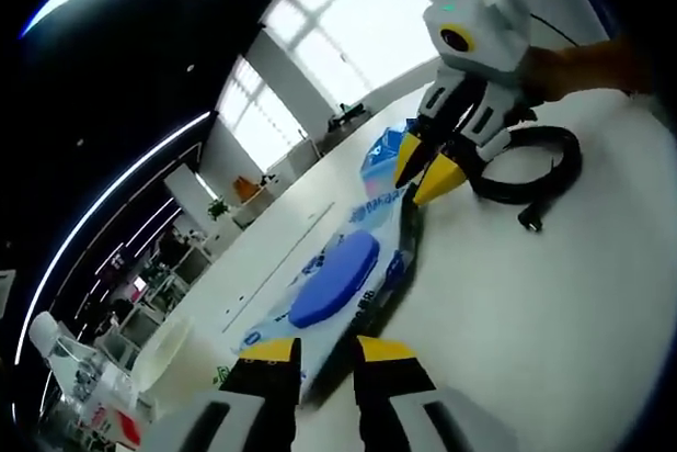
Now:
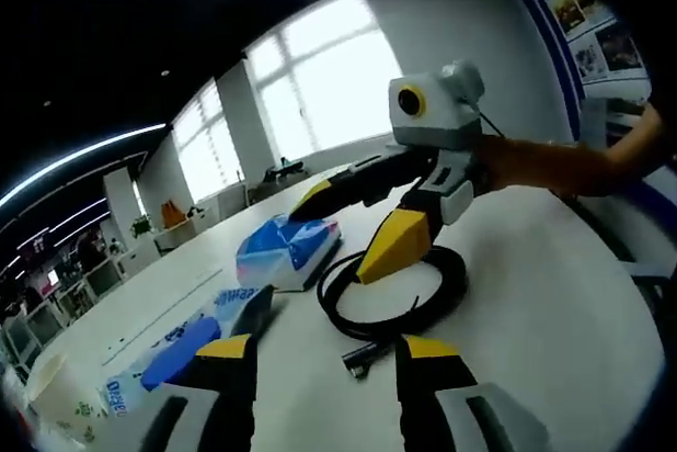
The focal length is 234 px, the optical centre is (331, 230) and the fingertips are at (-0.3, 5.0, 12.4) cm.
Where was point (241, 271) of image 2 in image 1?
[369, 184]
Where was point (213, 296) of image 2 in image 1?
[345, 217]
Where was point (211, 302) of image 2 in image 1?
[346, 222]
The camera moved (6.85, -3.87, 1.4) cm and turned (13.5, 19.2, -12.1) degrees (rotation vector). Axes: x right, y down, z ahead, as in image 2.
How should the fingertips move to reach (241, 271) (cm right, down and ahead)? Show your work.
Match in image 1: (369, 184)
Lens distortion: too large to triangulate
Depth by eye ≈ 27.5 cm
Right of the camera ≈ -11.3 cm
Down from the camera ≈ 5.1 cm
Offset = (right, down, depth) − fingertips = (-11.3, 5.1, 27.5) − (-0.3, 5.0, 12.4) = (-11.0, 0.1, 15.1) cm
Is that point where the fingertips would close? no
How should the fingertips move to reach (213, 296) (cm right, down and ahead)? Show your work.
Match in image 1: (345, 217)
Lens distortion: too large to triangulate
Depth by eye ≈ 26.2 cm
Right of the camera ≈ -15.1 cm
Down from the camera ≈ 8.4 cm
Offset = (right, down, depth) − fingertips = (-15.1, 8.4, 26.2) − (-0.3, 5.0, 12.4) = (-14.8, 3.4, 13.8) cm
Is that point where the fingertips would close? no
